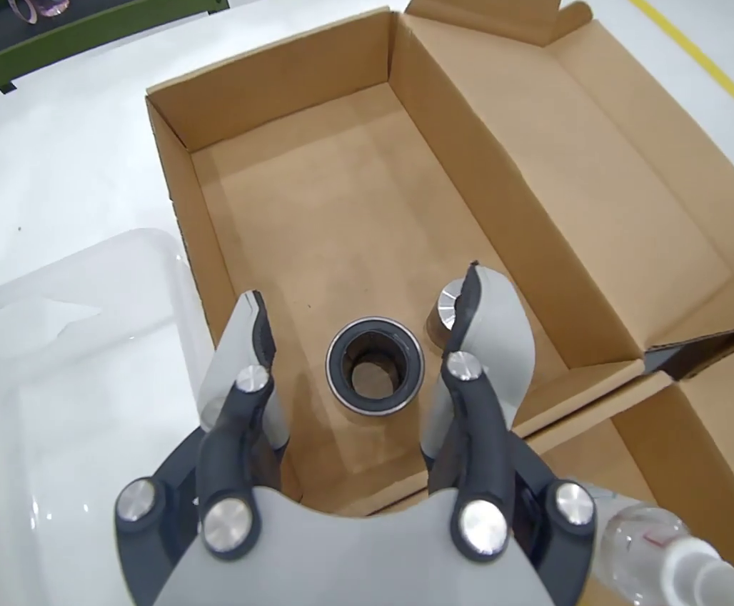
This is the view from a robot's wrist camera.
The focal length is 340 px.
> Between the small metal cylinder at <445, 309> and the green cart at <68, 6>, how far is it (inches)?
42.1
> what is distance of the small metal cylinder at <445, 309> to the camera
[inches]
8.1
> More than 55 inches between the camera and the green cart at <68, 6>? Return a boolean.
False
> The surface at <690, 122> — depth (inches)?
11.7
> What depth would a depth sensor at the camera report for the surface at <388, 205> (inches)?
11.1
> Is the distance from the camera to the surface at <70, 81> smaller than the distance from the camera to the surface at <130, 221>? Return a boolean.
False
